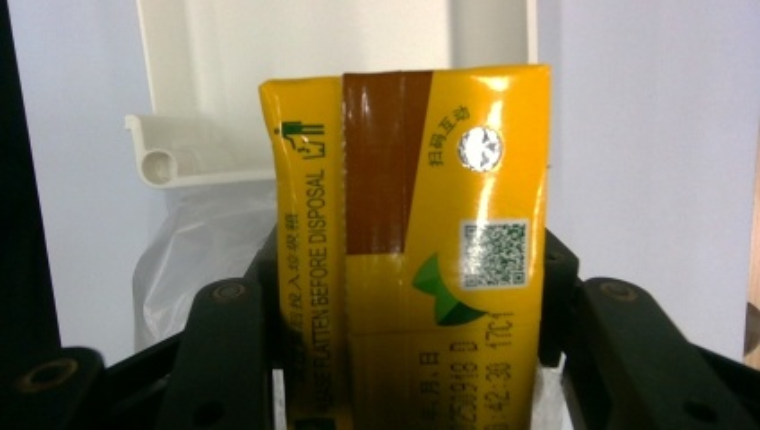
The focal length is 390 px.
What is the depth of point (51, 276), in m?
0.265
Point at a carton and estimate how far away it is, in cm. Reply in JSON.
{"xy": [404, 223], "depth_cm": 6.2}
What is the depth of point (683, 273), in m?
0.280
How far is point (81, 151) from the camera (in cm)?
25.7
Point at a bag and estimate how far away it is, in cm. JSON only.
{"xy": [196, 260], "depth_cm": 20.2}
